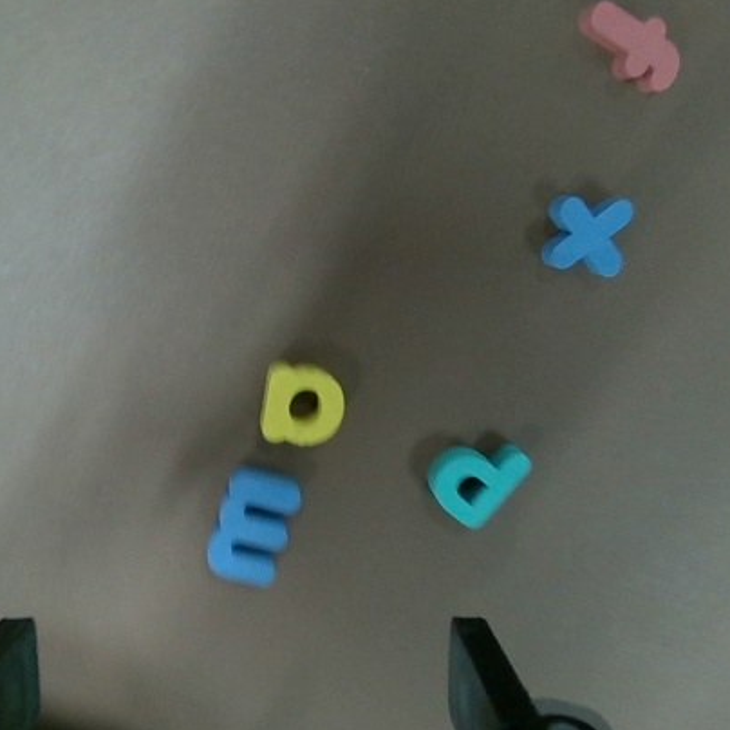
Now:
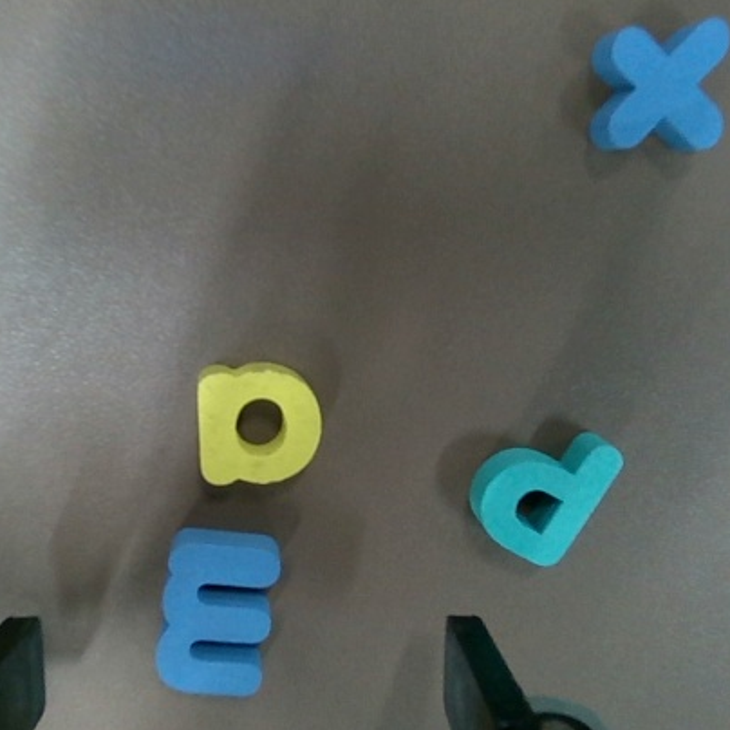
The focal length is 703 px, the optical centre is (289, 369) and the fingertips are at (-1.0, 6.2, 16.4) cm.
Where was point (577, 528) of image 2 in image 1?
[495, 506]
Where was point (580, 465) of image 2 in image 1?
[503, 464]
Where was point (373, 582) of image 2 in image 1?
[357, 521]
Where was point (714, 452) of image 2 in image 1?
[590, 470]
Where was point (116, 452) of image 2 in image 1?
[206, 407]
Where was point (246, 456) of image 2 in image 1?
[292, 425]
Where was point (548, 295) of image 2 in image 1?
[499, 351]
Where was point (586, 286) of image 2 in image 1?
[524, 349]
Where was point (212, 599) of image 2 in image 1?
[252, 517]
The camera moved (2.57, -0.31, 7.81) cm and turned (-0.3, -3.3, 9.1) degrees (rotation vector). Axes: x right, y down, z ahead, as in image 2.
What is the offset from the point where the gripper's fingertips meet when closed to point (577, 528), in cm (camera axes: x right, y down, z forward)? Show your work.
Match in image 1: (495, 506)
Lens distortion: small
Corrected for the turn = (495, 506) rotated by (0.3, 3.3, -9.1) degrees = (559, 467)
Disparity in y = 467 - 528 = -61 px
Pixels from centre = 467 - 369 = 98 px
Depth = (focal length * move down - pixels from centre * move ahead) / disparity = (703 * (-0.31) - 98 * 7.81) / (-61) = (-217.93 - 765.38) / (-61) = -983.31 / (-61) = 16.1 cm
Right of the camera = (x - centre x) * depth / focal length = (577 - 289) * 16.1 / 703 = 6.6 cm
Down from the camera = (y - centre y) * depth / focal length = (528 - 369) * 16.1 / 703 = 3.6 cm
Offset = (right, down, depth) - fingertips = (6.6, 3.6, 16.1) - (-1.0, 6.2, 16.4) = (7.6, -2.6, -0.3) cm
Between the fingers? no
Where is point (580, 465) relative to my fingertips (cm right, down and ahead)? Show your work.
Match in image 1: (503, 464)
Lens distortion: small
Corrected for the turn = (503, 464) rotated by (0.3, 3.3, -9.1) degrees = (560, 423)
Disparity in y = 423 - 465 = -42 px
Pixels from centre = 423 - 369 = 54 px
Depth = (focal length * move down - pixels from centre * move ahead) / disparity = (703 * (-0.31) - 54 * 7.81) / (-42) = (-217.93 - 421.74) / (-42) = -639.67 / (-42) = 15.2 cm
Right of the camera = (x - centre x) * depth / focal length = (580 - 289) * 15.2 / 703 = 6.3 cm
Down from the camera = (y - centre y) * depth / focal length = (465 - 369) * 15.2 / 703 = 2.1 cm
Offset = (right, down, depth) - fingertips = (6.3, 2.1, 15.2) - (-1.0, 6.2, 16.4) = (7.3, -4.1, -1.2) cm
Between the fingers? no
